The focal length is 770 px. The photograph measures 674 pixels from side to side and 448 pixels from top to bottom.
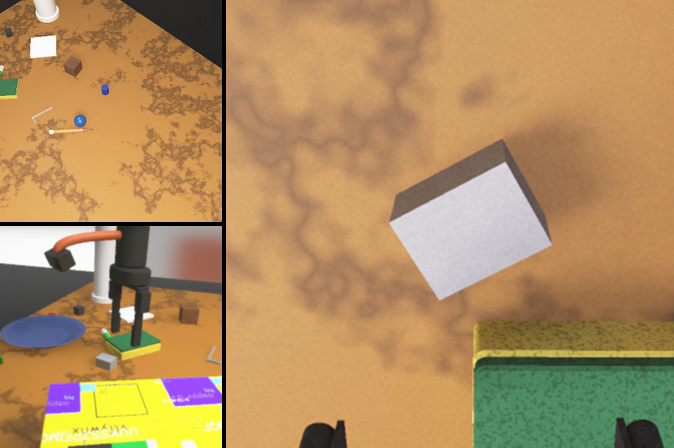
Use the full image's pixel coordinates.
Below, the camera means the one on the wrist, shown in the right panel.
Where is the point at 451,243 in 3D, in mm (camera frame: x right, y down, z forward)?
(0, 5, 187)

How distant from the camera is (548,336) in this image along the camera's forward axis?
0.21 m

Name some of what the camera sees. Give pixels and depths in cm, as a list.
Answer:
- block [470, 220]: 18.5 cm

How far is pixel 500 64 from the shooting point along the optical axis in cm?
18.8

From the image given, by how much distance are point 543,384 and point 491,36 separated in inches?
3.49

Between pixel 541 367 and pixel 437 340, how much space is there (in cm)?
3.8

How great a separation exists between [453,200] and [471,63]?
3.5cm

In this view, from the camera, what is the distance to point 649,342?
0.669 feet

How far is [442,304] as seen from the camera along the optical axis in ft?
0.71

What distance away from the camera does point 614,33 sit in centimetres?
18.5

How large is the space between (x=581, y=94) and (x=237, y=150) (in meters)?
0.09

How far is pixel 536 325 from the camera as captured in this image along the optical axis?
0.21m

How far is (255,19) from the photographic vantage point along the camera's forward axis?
0.609ft

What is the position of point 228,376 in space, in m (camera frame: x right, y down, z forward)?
(-0.065, 0.045, 0.227)

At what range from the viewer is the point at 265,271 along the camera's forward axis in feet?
0.70
